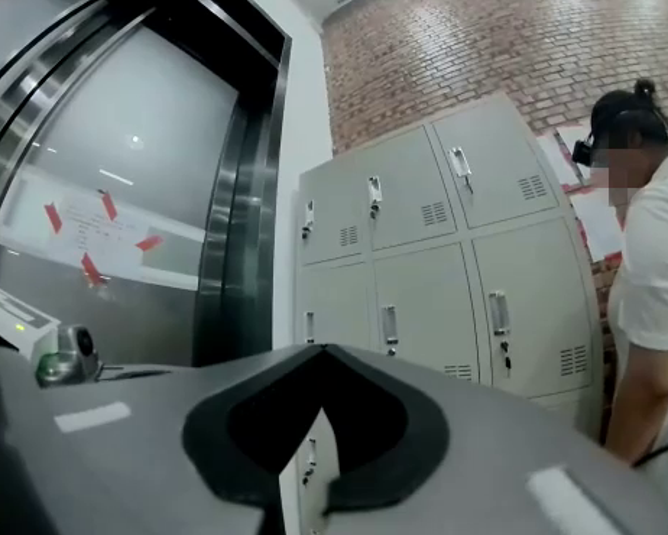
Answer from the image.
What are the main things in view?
There are grey metal lockers, a glass panel with a taped-up paper, a brick wall, a person in a white shirt, and part of a gripper.
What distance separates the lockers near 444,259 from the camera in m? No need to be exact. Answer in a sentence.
The lockers near 444,259 lies at roughly 0.57 m from the camera.
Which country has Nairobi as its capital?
Kenya
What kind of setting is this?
It is an indoor space, such as a hallway or a room with storage.
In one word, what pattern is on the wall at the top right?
Brick
